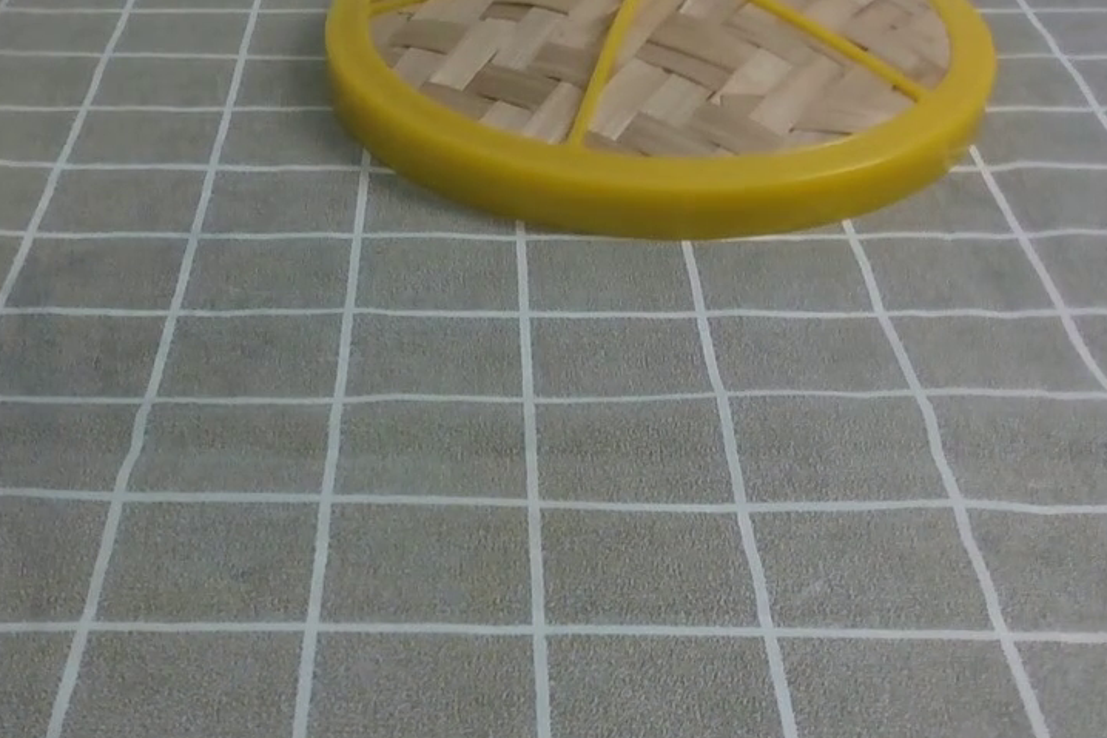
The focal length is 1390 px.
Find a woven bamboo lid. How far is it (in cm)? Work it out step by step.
Pixel: (759, 53)
Edges: (380, 52), (950, 52)
Apparent span = 950 - 380 = 570 px
True span ≈ 18.7 cm
Depth = focal length · true span / apparent span = 1390 · 18.7 / 570 = 45.6 cm
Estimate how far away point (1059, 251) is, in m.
0.410
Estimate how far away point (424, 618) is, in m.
0.302
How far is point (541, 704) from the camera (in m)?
0.284
